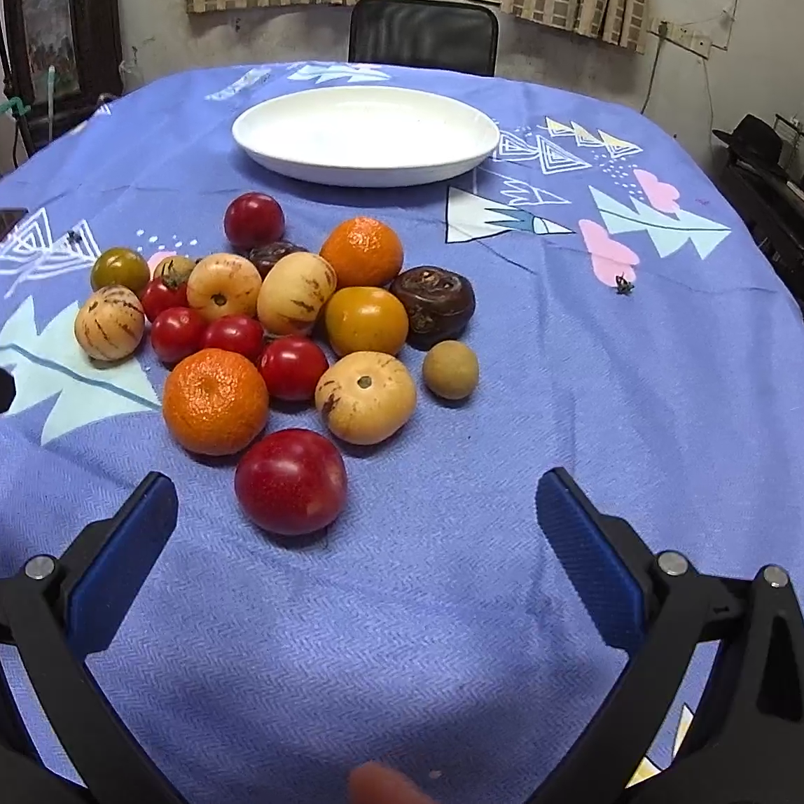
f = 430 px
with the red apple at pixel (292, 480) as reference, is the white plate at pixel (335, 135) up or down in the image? Up
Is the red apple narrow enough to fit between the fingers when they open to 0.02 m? No
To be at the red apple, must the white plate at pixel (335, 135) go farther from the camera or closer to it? Closer
